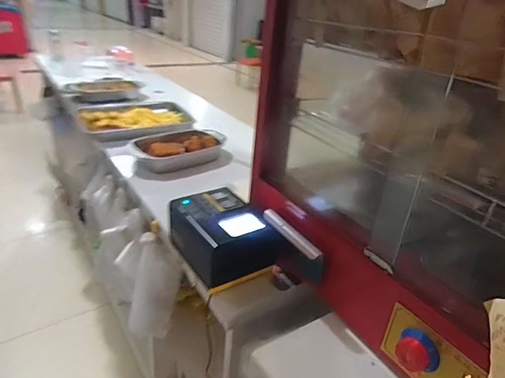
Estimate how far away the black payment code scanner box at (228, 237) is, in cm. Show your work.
Endpoints: (190, 195), (251, 274)
Actual size ≈ 19.4 cm
Size in the image = √((251 - 190)² + (274 - 195)²) = 100 px
Focal length ≈ 380 px
Distance from the camera = focal length × actual size / size in the image = 380 × 19.4 / 100 = 73.7 cm
